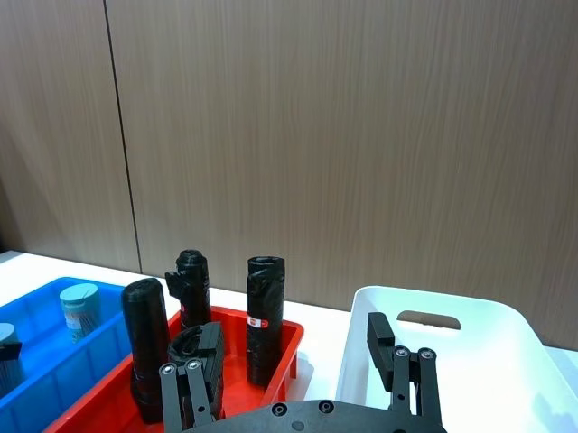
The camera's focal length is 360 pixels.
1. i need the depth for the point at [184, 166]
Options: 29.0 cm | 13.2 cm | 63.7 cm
63.7 cm
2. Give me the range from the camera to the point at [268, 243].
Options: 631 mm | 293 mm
631 mm
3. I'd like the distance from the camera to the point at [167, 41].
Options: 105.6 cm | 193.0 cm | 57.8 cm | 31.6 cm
57.8 cm
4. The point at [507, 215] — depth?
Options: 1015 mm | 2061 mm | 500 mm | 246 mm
500 mm
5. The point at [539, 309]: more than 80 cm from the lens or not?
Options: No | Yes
No
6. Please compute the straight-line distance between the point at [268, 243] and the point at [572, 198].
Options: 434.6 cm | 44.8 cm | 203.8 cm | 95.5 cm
44.8 cm
